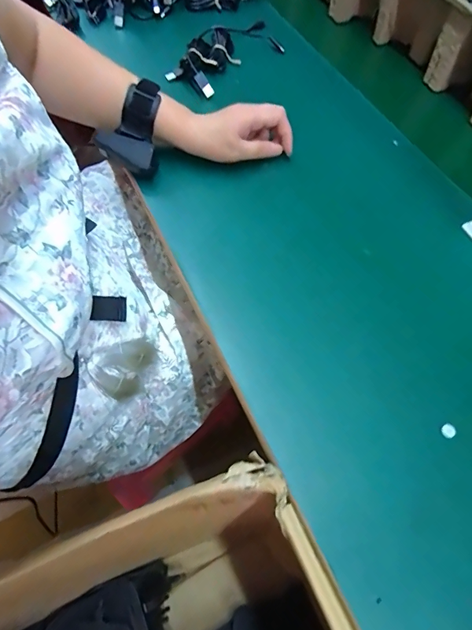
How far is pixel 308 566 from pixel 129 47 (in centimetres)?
73.6

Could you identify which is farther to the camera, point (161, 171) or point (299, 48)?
point (299, 48)

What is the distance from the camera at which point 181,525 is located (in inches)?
21.49

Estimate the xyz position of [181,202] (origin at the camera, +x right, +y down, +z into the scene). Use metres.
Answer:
(-0.066, -0.136, 0.452)

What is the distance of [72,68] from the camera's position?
0.394m

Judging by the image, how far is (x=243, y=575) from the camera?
0.537 meters

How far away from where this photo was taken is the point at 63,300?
0.240m

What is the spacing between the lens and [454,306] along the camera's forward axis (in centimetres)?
41.0

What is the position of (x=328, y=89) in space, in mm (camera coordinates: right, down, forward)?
(134, -325, 541)

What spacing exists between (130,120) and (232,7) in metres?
0.388

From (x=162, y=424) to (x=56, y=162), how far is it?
329mm

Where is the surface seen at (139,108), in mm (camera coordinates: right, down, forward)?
(-103, -221, 402)

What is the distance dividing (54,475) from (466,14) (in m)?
0.727

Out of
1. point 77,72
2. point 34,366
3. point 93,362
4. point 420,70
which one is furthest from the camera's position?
point 420,70

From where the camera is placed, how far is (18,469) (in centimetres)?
34.1

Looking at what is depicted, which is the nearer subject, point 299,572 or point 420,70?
point 299,572

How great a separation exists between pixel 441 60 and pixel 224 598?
0.804 metres

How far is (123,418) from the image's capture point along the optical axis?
427mm

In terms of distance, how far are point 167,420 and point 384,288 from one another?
1.047ft

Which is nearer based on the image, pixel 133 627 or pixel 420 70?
pixel 133 627

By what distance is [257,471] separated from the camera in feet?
0.910

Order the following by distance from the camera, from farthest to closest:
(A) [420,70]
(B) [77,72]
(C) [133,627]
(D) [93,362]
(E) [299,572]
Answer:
(A) [420,70] > (E) [299,572] > (C) [133,627] > (B) [77,72] > (D) [93,362]

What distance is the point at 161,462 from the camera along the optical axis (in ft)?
2.911
